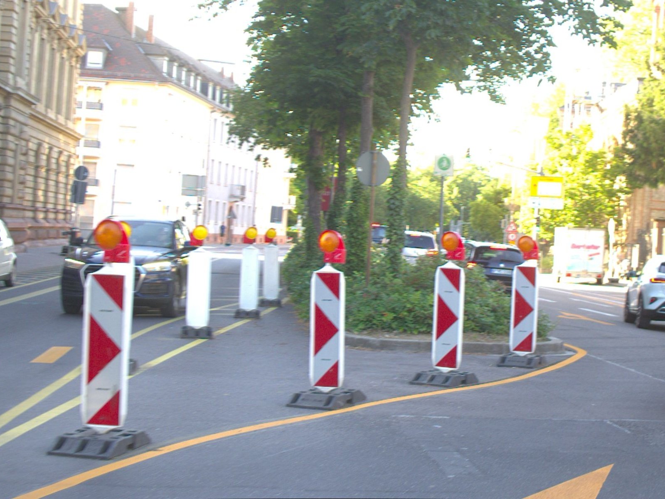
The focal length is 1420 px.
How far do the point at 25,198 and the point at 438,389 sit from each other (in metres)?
40.1

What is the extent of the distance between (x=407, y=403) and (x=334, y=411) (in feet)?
2.66

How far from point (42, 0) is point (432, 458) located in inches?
1782

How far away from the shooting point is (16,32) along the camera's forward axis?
162 feet

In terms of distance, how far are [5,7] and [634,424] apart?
3707cm

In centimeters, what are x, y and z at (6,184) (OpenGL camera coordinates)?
(-1109, 222, -4842)

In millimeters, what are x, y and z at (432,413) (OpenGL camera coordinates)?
(839, -1365, -11949)

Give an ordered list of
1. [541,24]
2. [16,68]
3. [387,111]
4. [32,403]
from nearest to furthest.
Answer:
[32,403] → [541,24] → [387,111] → [16,68]

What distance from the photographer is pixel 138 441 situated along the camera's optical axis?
30.9ft

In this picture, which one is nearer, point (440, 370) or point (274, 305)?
point (440, 370)

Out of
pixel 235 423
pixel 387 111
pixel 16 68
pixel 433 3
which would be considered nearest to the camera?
pixel 235 423

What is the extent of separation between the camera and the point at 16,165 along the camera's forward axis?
4933cm

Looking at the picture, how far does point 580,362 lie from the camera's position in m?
17.1

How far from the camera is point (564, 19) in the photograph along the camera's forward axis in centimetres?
2096

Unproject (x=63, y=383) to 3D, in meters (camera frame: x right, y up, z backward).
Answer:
(-2.48, -1.22, -13.13)

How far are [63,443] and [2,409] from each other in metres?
1.81

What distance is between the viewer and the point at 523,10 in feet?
72.0

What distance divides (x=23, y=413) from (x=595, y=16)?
1145 centimetres

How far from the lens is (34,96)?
50.9 meters

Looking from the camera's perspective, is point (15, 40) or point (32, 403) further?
point (15, 40)

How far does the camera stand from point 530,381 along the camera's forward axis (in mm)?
14725

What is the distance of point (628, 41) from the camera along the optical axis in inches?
838

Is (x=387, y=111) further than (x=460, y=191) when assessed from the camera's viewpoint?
Yes
